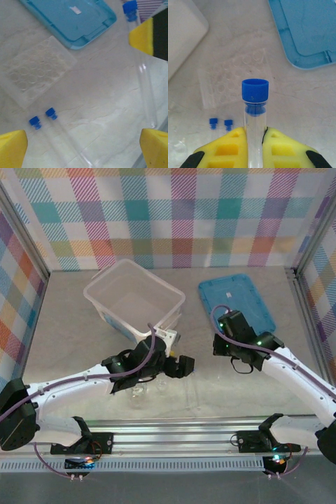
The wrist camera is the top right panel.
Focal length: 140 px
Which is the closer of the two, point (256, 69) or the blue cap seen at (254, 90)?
blue cap seen at (254, 90)
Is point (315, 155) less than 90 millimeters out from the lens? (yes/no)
yes
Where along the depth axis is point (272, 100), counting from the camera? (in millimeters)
253
